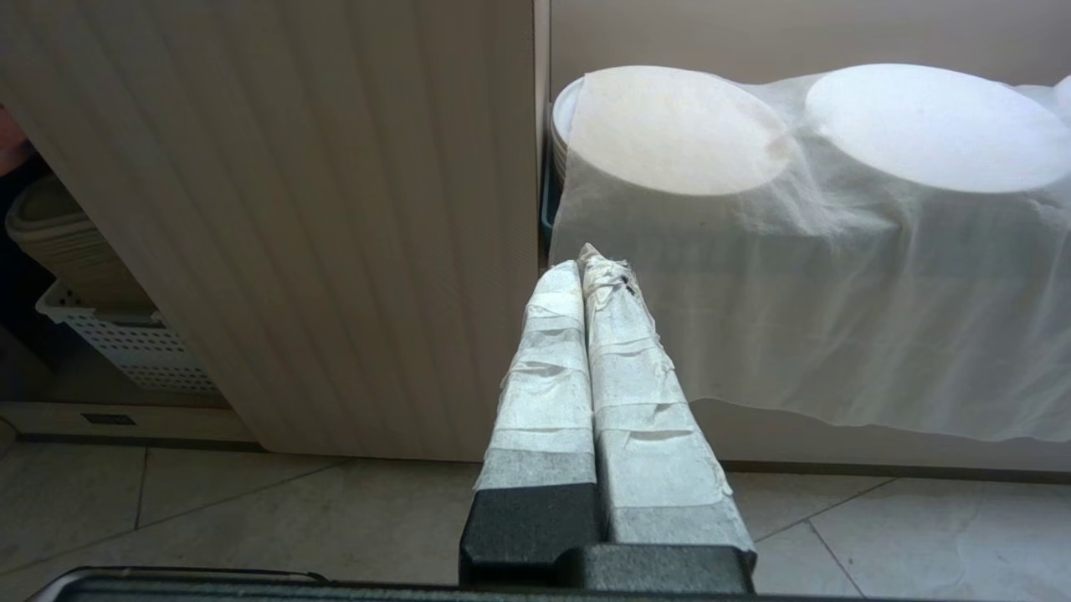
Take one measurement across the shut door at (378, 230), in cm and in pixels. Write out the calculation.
Physical span ≈ 39.5 cm
Edge pixels: (100, 230), (535, 230)
Apparent span = 535 − 100 = 435 px
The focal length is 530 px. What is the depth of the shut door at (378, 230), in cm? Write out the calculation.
Depth = focal length × physical span ÷ apparent span = 530 × 39.5 ÷ 435 = 48.1 cm
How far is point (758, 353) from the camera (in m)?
0.548
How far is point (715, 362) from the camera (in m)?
0.563
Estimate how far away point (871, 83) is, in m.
0.571
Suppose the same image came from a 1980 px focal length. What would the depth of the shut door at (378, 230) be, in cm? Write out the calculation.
Depth = focal length × physical span ÷ apparent span = 1980 × 39.5 ÷ 435 = 179.8 cm
